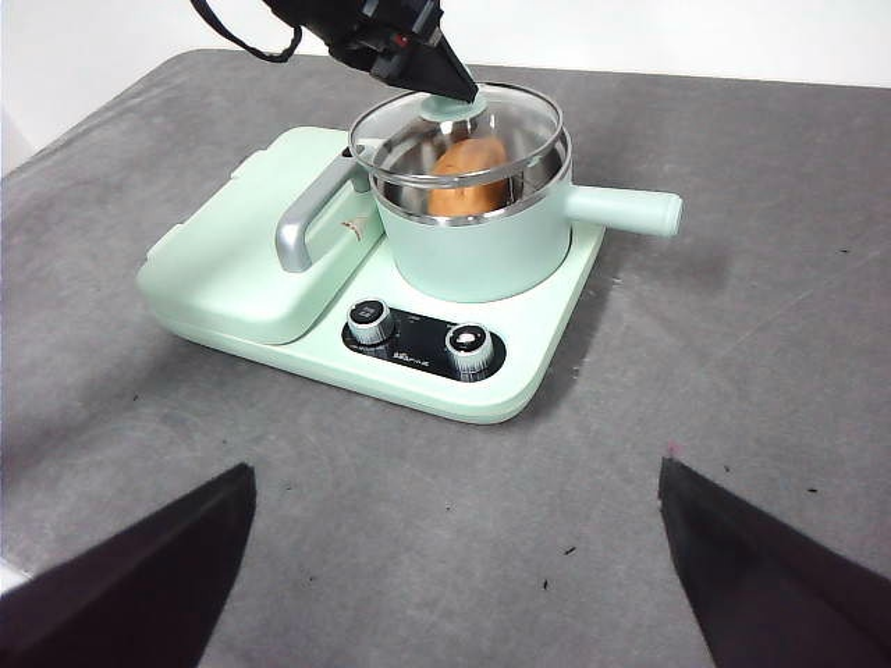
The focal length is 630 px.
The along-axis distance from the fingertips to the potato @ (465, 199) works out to 331 mm.
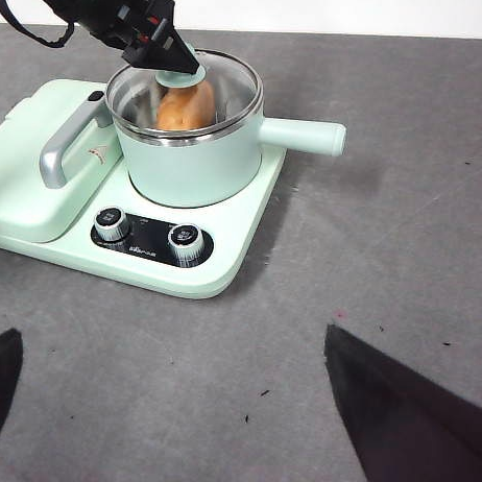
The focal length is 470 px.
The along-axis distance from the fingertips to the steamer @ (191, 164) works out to 335 mm.
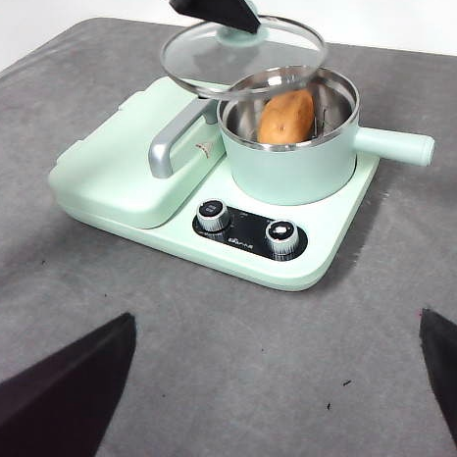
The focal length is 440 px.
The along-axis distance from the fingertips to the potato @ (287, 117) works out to 375 mm.
